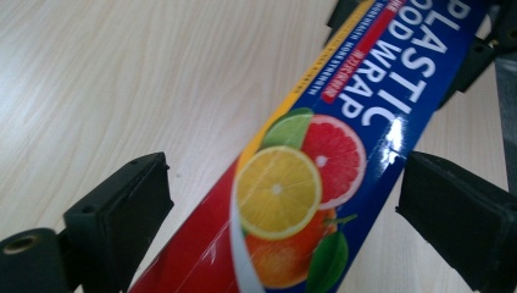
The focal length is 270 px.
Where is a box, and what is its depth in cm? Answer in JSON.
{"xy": [305, 189], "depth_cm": 9.1}
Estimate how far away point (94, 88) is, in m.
0.243
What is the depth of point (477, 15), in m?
0.120
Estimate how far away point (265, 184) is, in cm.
9.2
